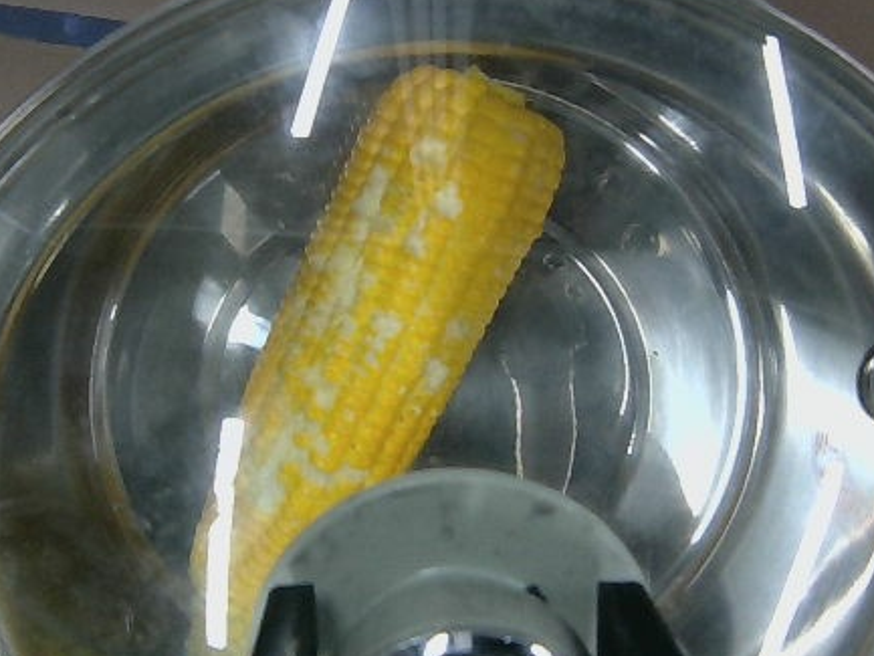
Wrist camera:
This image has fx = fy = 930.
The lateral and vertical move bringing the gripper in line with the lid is 9 cm right and 4 cm up.
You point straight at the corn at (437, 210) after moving 0 cm left and 7 cm up.
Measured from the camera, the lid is 26 cm away.
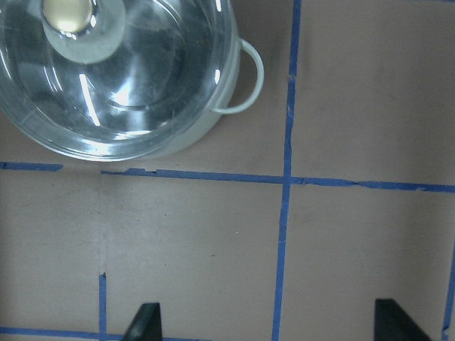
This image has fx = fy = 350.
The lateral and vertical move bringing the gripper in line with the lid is 16 cm left and 13 cm up.
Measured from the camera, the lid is 41 cm away.
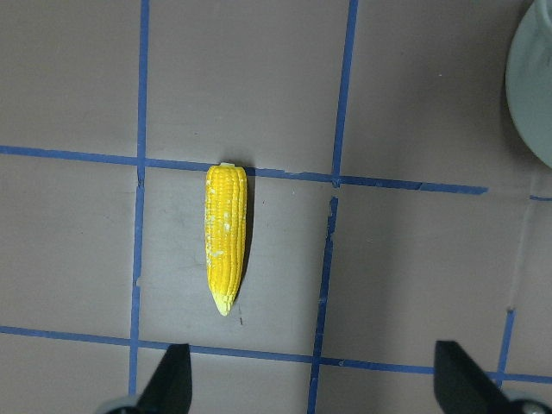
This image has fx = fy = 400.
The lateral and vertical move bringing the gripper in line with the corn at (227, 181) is 7 cm left and 6 cm up.
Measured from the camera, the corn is 46 cm away.
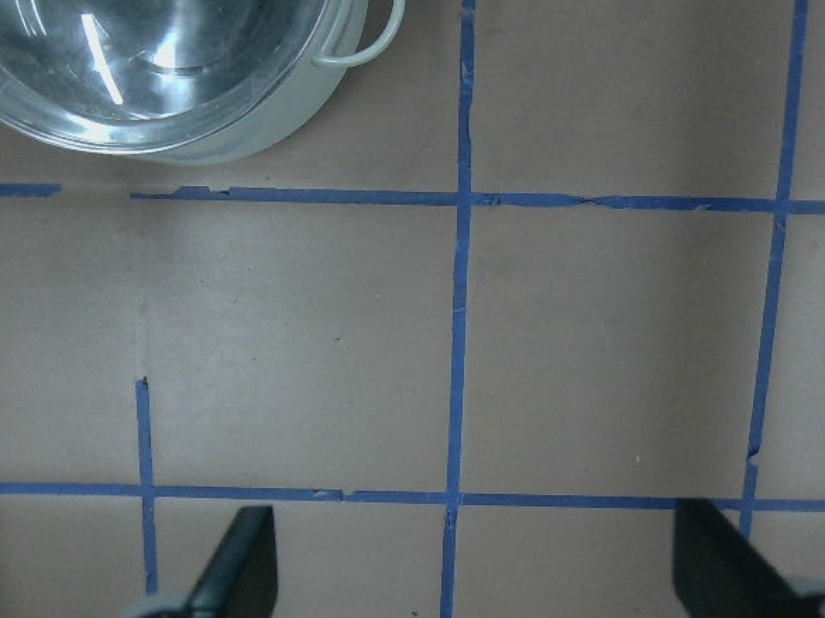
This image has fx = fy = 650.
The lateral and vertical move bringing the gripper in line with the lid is 21 cm left and 18 cm up.
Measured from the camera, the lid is 41 cm away.
